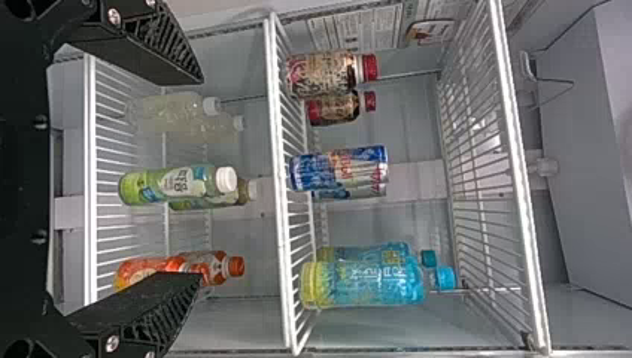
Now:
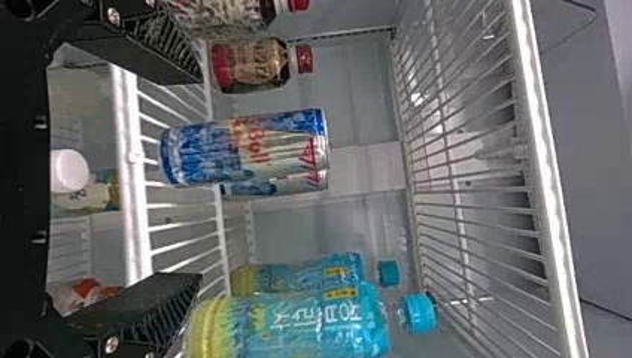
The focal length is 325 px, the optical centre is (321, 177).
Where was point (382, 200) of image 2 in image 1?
[428, 206]
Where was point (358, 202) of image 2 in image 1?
[408, 206]
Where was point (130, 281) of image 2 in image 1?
[279, 240]
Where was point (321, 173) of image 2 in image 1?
[381, 185]
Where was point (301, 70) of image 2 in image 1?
[368, 110]
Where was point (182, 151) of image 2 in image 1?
[302, 170]
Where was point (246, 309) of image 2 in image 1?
[334, 267]
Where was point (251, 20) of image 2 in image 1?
[341, 90]
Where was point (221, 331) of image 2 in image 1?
[320, 278]
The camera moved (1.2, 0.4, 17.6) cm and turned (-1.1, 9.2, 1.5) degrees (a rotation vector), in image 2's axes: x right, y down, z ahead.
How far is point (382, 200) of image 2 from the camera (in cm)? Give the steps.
In image 1: (428, 206)
Lens distortion: small
Without the rotation = (428, 206) rotated by (1.1, -9.2, -1.5) degrees = (373, 197)
Shift in x = 373 − 382 = -9 px, too small to triangulate
Depth ≈ 56.6 cm
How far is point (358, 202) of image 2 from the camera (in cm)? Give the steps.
In image 1: (408, 206)
Lens distortion: small
Without the rotation = (408, 206) rotated by (1.1, -9.2, -1.5) degrees = (354, 197)
Shift in y = 197 − 202 = -5 px, too small to triangulate
Depth ≈ 56.7 cm
